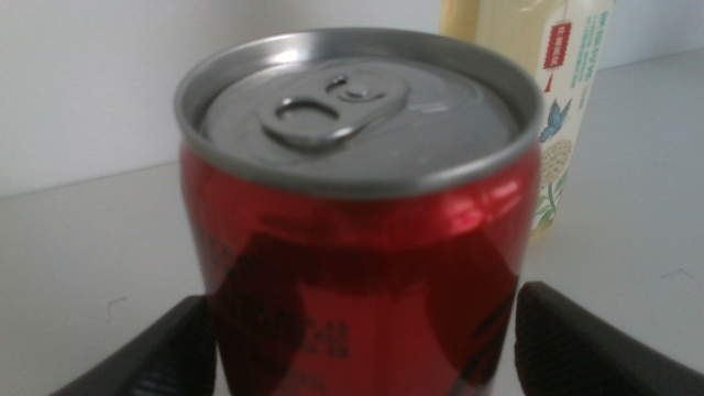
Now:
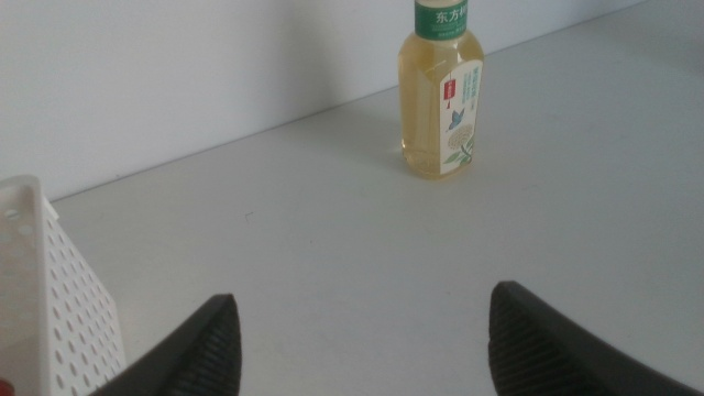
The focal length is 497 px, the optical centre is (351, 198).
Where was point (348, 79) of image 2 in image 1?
hidden
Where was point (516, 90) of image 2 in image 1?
[583, 134]
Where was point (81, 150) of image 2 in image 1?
out of view
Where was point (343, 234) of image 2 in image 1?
hidden
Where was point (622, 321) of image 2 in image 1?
out of view
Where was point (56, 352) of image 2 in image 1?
out of view
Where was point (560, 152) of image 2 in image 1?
[691, 217]
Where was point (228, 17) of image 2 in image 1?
out of view
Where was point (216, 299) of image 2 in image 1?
on the gripper
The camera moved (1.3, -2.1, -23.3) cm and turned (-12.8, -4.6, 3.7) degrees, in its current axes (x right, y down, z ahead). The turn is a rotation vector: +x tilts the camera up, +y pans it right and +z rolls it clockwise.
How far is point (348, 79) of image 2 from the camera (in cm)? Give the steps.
In image 1: hidden, so can't triangulate
Depth by eye ≈ 59.3 cm
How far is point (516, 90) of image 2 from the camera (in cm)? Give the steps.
In image 1: (583, 134)
Lens distortion: small
With the camera's turn undone = (583, 134) rotated by (12.8, 4.6, -3.7) degrees = (641, -8)
Disparity in x = 641 − 516 = 125 px
Pixels from centre = 641 − 351 = 290 px
Depth = (focal length × move right − pixels from centre × move ahead) ÷ disparity = (497 × 1.3 − 290 × (-23.3)) ÷ 125 = (646.1 − (-6757)) ÷ 125 = 7403.1 ÷ 125 = 59.2 cm
